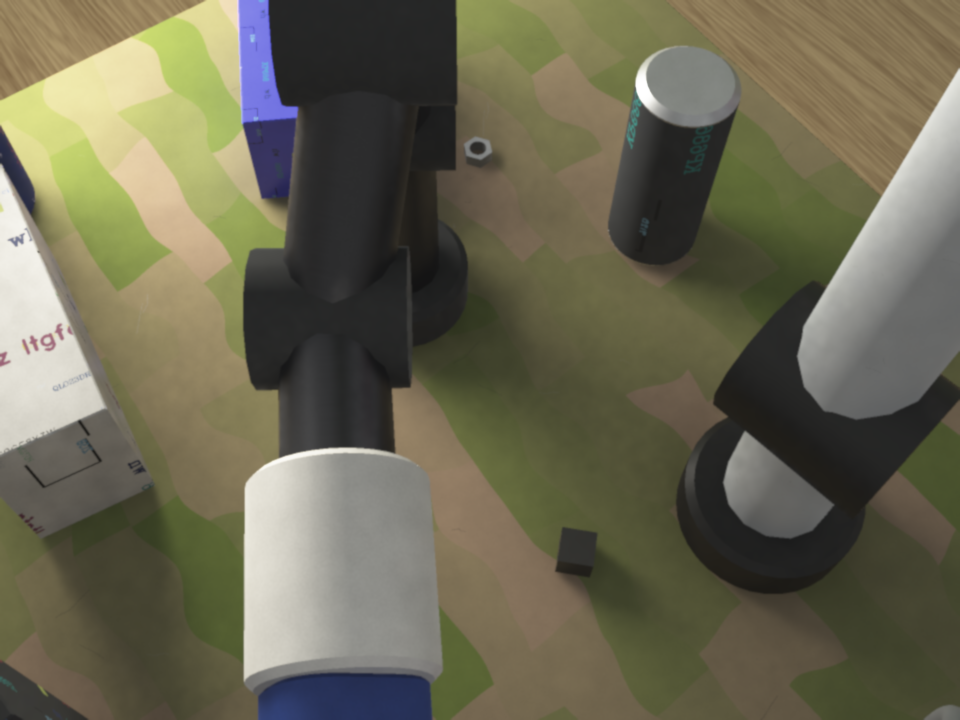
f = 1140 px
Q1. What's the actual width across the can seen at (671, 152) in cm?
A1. 5.2

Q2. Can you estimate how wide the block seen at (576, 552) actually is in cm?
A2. 1.9

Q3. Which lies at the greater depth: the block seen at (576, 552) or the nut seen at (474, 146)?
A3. nut

